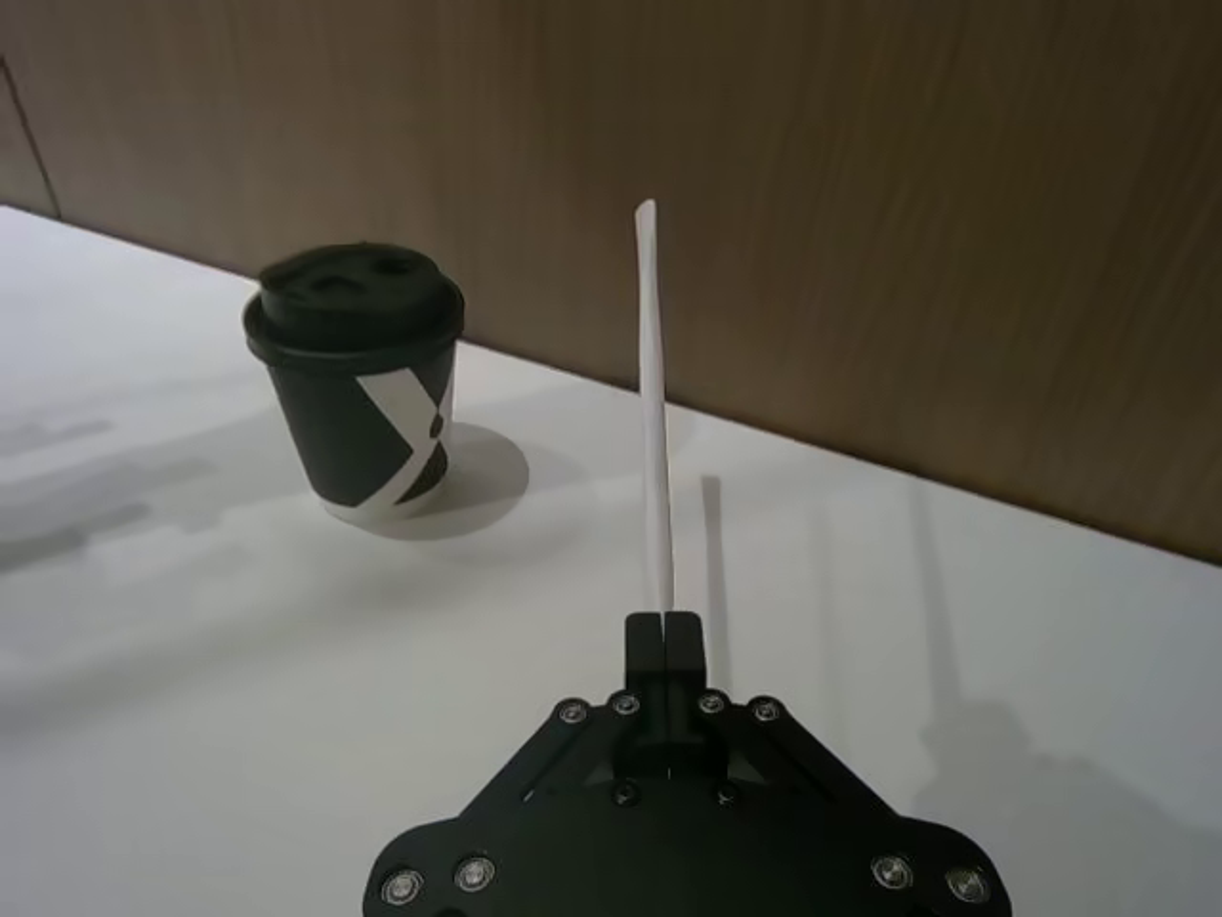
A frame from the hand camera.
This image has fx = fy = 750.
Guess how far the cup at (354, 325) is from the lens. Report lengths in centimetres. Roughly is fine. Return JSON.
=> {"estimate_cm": 28}
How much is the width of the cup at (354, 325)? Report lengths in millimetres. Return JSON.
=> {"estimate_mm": 77}
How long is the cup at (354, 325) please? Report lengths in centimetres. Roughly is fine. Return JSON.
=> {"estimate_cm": 12}
